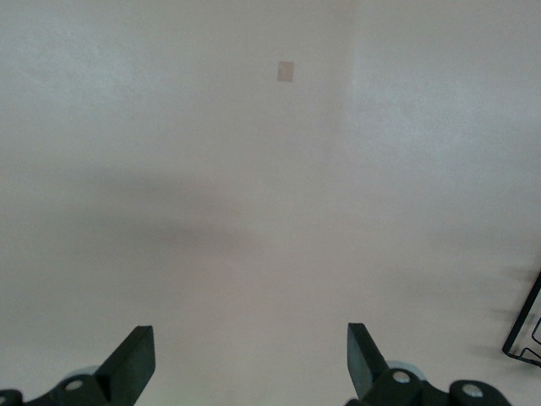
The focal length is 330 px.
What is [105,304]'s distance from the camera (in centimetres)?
58.4

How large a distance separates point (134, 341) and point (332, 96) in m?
0.456

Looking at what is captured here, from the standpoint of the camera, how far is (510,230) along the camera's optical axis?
532mm

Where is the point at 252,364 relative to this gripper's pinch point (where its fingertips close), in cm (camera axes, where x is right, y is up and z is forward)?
(-2.8, -22.6, 43.3)

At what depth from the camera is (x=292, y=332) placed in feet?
1.909

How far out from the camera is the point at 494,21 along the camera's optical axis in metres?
0.474

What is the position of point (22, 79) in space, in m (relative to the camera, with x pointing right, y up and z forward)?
(-0.396, 0.200, 0.513)

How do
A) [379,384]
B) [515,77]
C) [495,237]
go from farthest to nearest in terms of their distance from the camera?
1. [495,237]
2. [515,77]
3. [379,384]

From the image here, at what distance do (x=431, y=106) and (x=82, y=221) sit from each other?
0.598 meters

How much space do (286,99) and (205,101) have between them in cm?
12.7

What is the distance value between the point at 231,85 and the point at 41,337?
1.873ft

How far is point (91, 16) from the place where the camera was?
492 mm

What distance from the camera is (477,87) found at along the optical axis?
49.2cm

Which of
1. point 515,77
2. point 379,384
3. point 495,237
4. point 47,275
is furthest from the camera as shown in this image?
point 47,275

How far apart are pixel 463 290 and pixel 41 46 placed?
0.789 metres

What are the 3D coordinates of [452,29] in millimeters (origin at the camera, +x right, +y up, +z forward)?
(264, 261, 478)

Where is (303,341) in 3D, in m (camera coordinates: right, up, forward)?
(0.053, -0.241, 0.585)

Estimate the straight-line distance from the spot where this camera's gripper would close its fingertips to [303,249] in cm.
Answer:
39.2

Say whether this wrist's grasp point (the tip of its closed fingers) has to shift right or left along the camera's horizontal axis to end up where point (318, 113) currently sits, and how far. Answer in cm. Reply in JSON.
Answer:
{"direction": "right", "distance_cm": 8.0}

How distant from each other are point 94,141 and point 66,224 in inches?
6.03

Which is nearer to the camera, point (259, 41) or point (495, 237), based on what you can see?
point (259, 41)

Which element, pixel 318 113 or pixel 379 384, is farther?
pixel 318 113

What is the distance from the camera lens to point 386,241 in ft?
1.783

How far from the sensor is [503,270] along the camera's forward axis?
546 mm

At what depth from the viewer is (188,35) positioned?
492 millimetres

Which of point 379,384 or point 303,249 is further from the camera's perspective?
point 303,249

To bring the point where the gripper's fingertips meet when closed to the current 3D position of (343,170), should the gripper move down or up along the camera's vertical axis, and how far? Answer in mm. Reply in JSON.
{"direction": "up", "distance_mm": 120}
